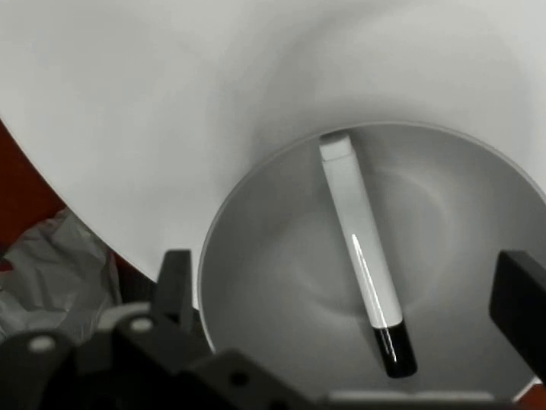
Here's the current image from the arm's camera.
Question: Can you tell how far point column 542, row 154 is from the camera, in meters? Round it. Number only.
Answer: 0.31

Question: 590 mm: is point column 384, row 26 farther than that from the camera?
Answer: no

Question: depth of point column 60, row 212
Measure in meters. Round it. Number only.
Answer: 1.08

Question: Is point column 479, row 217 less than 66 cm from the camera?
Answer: yes

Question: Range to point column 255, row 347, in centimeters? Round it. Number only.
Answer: 28

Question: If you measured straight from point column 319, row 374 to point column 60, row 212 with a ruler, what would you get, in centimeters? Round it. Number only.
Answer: 91

